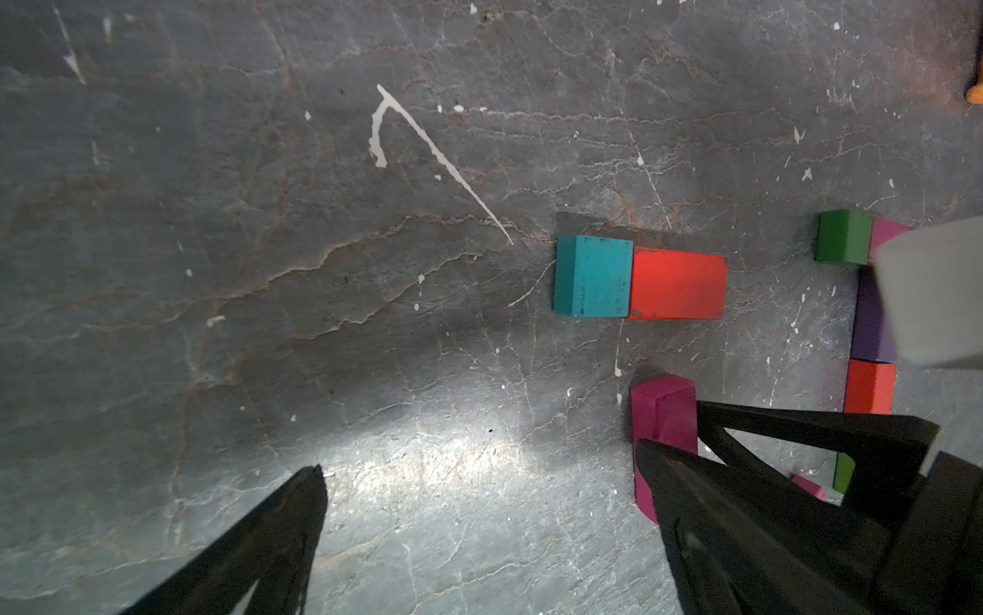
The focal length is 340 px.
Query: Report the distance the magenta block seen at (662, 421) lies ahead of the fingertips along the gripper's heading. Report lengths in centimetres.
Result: 5.7 cm
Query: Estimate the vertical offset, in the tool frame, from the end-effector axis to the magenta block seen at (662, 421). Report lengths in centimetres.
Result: Down: 3.5 cm
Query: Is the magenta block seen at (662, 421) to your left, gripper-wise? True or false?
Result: False
